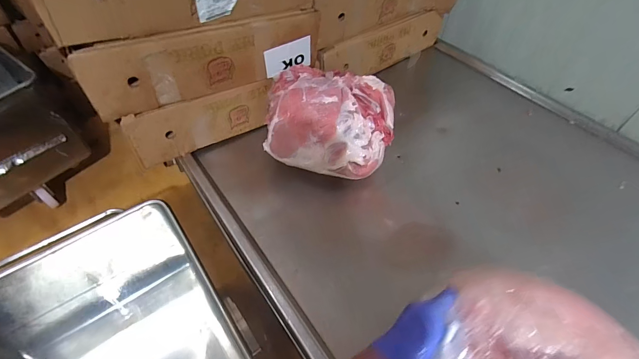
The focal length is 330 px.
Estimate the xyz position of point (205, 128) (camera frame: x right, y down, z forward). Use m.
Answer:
(-0.322, -0.144, 0.919)

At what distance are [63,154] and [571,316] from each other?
2.00 meters

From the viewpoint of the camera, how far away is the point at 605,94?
1192 mm

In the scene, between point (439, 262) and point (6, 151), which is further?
point (6, 151)

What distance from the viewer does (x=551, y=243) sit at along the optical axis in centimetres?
92.0

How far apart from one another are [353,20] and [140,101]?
67.3 centimetres

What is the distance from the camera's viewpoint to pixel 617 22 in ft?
3.44

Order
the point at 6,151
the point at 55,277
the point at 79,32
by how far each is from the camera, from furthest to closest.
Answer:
1. the point at 6,151
2. the point at 55,277
3. the point at 79,32

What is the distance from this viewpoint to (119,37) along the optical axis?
0.67m

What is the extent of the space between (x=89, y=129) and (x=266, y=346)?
158.5 centimetres

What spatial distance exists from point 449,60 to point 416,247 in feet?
3.03

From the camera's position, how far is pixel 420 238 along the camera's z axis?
2.639ft

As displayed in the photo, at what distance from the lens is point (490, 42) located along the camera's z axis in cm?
140.8

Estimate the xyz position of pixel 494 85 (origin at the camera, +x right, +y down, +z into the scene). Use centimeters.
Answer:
(62.2, -33.3, 117.6)

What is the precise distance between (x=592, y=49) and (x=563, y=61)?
85 millimetres

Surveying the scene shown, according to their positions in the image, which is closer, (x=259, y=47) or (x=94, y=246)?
(x=259, y=47)

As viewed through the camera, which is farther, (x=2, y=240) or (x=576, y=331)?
(x=2, y=240)

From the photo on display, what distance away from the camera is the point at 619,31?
1060 millimetres

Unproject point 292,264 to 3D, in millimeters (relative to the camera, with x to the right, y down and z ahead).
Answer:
(-63, 199, 764)

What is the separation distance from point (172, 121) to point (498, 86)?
1.08 meters

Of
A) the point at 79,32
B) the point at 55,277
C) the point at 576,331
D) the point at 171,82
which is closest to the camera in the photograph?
the point at 576,331

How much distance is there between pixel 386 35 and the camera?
114.9 cm

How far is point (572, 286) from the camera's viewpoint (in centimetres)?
91.1
